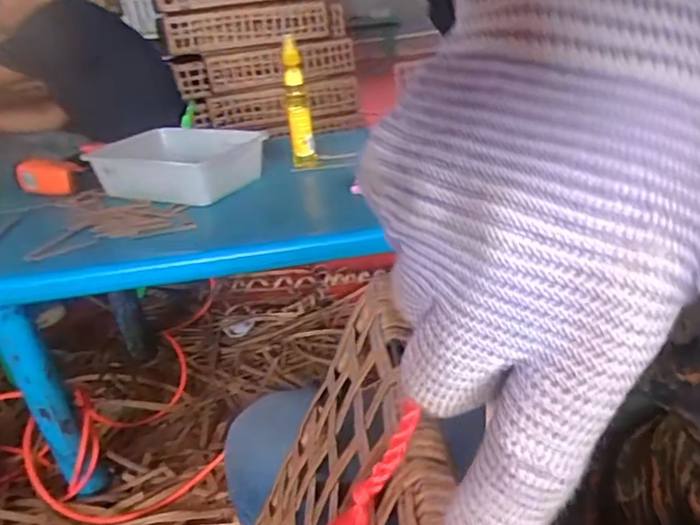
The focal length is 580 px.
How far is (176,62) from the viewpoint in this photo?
224.3cm

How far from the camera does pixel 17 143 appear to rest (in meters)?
1.756

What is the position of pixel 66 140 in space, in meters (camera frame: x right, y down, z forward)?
(-0.872, -0.376, 1.843)

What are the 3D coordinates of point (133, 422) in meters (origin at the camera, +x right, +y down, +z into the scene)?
(-0.461, 0.341, 1.267)

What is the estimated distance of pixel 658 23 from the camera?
0.110 meters

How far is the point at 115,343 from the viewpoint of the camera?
5.357 feet

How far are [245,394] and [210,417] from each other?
91 mm

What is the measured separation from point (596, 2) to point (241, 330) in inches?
58.38

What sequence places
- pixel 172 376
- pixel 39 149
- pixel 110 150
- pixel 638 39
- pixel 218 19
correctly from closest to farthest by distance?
pixel 638 39, pixel 110 150, pixel 172 376, pixel 39 149, pixel 218 19

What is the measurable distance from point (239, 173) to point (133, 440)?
23.72 inches

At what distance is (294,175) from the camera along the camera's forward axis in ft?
3.461

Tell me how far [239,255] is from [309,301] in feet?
2.800

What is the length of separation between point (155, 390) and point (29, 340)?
0.522 metres

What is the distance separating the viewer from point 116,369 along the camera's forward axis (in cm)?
144.9

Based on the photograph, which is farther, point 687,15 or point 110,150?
point 110,150

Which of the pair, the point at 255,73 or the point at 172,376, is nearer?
the point at 172,376

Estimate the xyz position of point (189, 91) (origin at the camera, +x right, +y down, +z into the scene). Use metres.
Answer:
(-0.618, -0.664, 2.285)

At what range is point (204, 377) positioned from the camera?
137.7cm

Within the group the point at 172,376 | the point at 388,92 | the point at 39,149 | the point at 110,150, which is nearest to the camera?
the point at 110,150

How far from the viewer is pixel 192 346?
150.9cm

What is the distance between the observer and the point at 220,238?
2.941ft

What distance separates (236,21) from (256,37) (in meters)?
0.090

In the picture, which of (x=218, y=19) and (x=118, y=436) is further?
(x=218, y=19)
